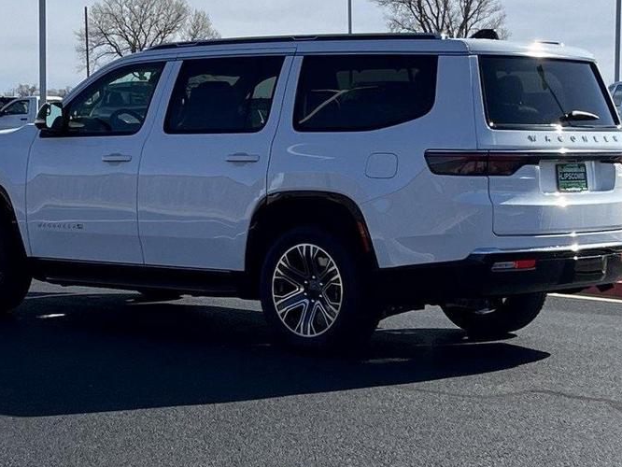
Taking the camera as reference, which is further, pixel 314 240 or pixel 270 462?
pixel 314 240

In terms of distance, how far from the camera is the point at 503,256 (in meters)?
8.10

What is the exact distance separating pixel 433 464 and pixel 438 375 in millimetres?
2152

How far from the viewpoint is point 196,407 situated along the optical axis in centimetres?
716

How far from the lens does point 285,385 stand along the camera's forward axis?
25.5ft

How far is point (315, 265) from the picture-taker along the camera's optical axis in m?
8.70

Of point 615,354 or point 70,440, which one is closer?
point 70,440

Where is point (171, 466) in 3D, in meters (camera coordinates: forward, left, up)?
(5.96, 0.60, -1.01)

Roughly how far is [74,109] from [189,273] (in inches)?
66.2

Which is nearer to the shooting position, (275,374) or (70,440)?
(70,440)

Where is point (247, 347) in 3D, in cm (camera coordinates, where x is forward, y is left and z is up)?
(909, 42, -75)

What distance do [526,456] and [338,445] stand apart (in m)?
0.85

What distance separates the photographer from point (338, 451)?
20.4ft

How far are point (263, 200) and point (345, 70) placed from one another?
98cm

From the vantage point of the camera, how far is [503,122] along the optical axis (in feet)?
27.2

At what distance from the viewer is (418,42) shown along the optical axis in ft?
28.1

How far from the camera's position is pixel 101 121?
988 cm

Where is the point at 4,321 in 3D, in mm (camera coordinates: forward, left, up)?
(10241, 2289, -659)

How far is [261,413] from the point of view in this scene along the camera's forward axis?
23.1 feet

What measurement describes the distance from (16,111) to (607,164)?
3447cm

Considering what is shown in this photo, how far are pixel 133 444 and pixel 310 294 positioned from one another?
258cm
